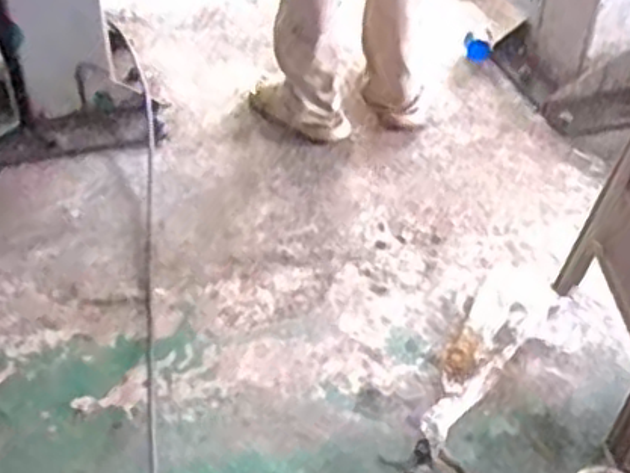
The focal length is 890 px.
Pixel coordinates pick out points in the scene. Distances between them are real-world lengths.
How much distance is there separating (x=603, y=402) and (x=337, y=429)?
43.3 centimetres

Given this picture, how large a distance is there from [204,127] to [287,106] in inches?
6.72

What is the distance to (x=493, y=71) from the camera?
2.16m

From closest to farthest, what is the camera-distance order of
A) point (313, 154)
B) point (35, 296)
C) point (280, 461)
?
point (280, 461) < point (35, 296) < point (313, 154)

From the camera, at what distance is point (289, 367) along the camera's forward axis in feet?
4.63

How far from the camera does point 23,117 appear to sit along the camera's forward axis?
1.72 m

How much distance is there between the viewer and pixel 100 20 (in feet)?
5.90

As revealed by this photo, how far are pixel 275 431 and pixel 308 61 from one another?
74.5 centimetres

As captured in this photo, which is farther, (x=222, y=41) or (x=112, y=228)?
(x=222, y=41)

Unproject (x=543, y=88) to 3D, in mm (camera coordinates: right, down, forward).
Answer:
(519, -336, 1994)

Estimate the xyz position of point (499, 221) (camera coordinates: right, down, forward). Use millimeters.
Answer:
(362, -29, 1718)

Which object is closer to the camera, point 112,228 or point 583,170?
point 112,228

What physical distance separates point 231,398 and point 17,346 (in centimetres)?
33.2

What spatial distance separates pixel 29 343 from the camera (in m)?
1.41

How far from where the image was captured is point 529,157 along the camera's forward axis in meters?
1.86

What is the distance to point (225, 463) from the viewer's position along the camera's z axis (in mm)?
1283

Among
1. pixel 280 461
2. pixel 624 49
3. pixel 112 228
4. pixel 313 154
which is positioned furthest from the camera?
pixel 624 49

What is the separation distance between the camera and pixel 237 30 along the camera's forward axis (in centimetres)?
216.0

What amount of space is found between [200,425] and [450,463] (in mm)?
373

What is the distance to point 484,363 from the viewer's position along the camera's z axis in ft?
4.62

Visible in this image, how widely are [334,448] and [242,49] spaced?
1120mm

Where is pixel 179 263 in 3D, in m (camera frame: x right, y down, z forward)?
(-0.228, 0.048, 1.566)

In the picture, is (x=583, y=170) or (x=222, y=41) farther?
(x=222, y=41)
